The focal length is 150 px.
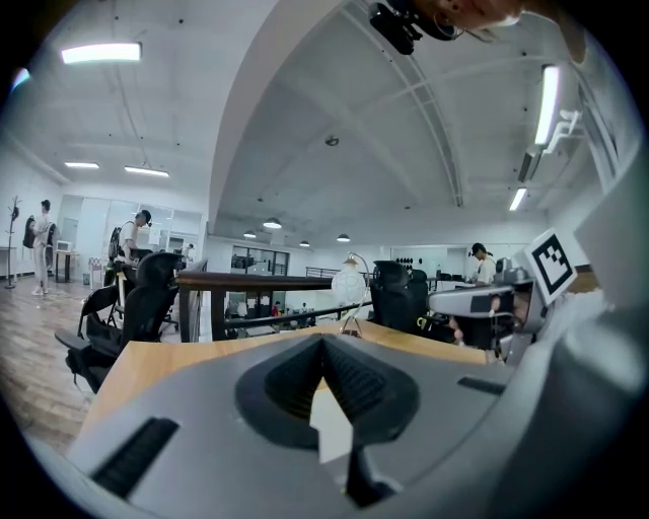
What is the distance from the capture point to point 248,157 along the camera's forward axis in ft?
9.49

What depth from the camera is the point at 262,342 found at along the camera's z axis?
1.865ft

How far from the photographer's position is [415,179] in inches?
128.86

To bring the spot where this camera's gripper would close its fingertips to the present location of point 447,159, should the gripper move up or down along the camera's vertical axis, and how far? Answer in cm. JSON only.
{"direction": "up", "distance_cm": 205.2}

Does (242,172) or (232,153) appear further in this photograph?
(242,172)

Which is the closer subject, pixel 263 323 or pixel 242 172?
pixel 263 323

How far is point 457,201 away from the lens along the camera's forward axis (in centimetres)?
352.8

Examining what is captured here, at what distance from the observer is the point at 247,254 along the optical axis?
20.529 feet

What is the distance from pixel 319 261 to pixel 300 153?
4.79m

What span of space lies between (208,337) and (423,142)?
14.925 feet

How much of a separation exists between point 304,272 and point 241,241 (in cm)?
310.5

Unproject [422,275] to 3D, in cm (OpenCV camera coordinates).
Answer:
(129.0, 21.1, 179.1)

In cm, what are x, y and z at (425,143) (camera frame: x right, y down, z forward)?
(188.6, -214.7, 211.9)

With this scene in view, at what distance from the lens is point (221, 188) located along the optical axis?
198.4cm

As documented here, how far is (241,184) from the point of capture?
388.4 cm

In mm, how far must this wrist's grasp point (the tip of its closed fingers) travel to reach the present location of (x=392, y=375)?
61

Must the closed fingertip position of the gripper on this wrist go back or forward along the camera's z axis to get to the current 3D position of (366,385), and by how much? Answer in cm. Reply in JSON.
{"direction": "back", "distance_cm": 5.1}

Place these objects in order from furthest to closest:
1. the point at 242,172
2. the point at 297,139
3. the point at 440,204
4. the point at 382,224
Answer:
the point at 382,224
the point at 440,204
the point at 242,172
the point at 297,139

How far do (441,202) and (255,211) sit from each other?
650.6cm

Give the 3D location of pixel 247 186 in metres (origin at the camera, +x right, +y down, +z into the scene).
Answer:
(-2.214, -2.151, 3.982)

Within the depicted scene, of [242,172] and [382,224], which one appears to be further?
[382,224]

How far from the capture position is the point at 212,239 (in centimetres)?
538.2

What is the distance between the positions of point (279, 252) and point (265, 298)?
8.409 ft

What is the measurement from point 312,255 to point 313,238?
818mm

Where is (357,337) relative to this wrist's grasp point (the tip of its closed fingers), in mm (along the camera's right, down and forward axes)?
(138, 283, 499)

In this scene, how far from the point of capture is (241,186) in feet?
12.89

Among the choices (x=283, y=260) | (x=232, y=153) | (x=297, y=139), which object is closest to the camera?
(x=232, y=153)
